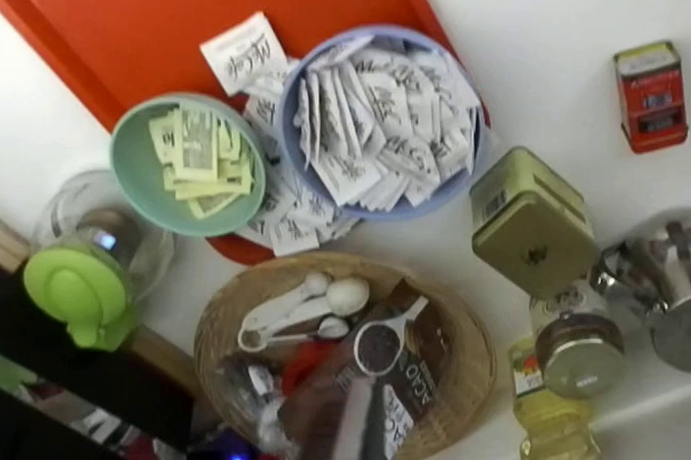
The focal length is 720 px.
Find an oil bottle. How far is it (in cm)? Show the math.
Location: (561, 455)
Opposite edges: (526, 433), (589, 422)
Size in pixels = √((589 - 526)² + (433 - 422)²) = 64 px
Physical size ≈ 5.8 cm
Depth = focal length × physical size / size in pixels = 720 × 5.8 / 64 = 65.2 cm
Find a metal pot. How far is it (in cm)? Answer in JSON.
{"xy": [682, 261], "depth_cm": 57.9}
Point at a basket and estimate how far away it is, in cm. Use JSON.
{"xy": [465, 387], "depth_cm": 74.1}
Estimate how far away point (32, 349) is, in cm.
60.5
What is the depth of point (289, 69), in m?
0.56
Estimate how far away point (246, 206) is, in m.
0.60
